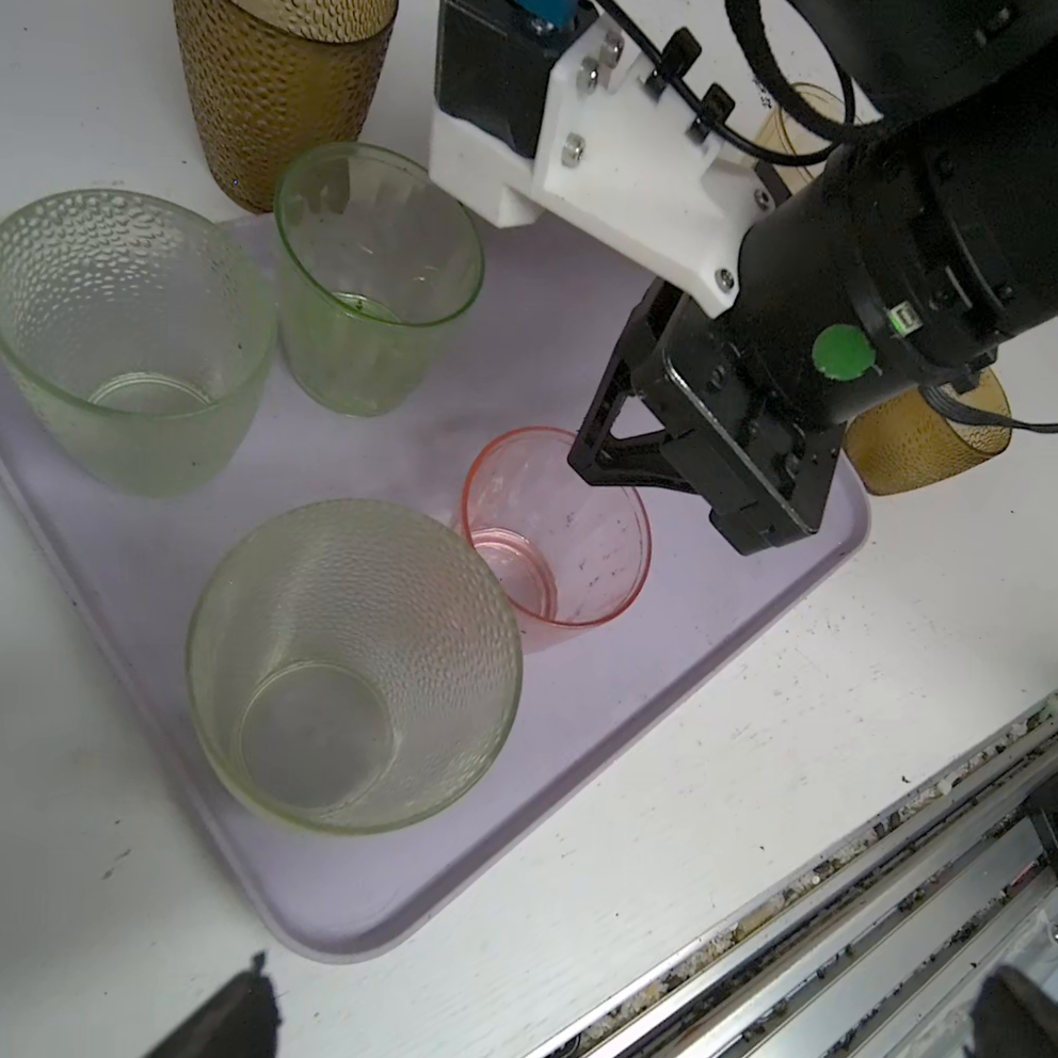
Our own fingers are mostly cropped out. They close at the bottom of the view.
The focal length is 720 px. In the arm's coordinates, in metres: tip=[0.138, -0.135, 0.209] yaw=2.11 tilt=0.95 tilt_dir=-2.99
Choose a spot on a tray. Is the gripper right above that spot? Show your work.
Tray: at (339, 894)
Spot straight below the gripper: (360, 947)
Error right in the picture: about -0.008 m
Error up in the picture: about 0.016 m
Picture right, in the arm's axes = (cos(yaw), sin(yaw)) = (cos(2.11), sin(2.11)) = (-0.513, 0.858)
Picture up, in the arm's axes = (-sin(yaw), cos(yaw)) = (-0.858, -0.513)
Move = error right * picture right + error up * picture up = -0.008 * (-0.513, 0.858) + 0.016 * (-0.858, -0.513) = (-0.010, -0.015) m
Goal = tip + move = (0.138, -0.135) + (-0.010, -0.015) = (0.128, -0.150) m
Distance to move = sqrt((-0.010)^2 + (-0.015)^2) = 0.018 m
Lined up (within 0.02 m)? 0.018 < 0.02, so yes
